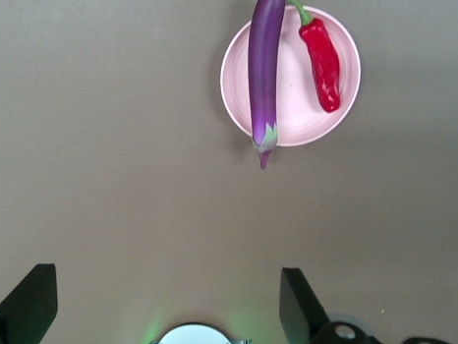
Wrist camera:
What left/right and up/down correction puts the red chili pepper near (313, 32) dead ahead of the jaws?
right by 6.7 inches, up by 7.1 inches
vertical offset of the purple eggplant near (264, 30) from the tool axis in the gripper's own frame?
up by 7.1 inches
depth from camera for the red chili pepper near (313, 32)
~19.8 inches
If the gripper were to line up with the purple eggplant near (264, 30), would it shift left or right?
right
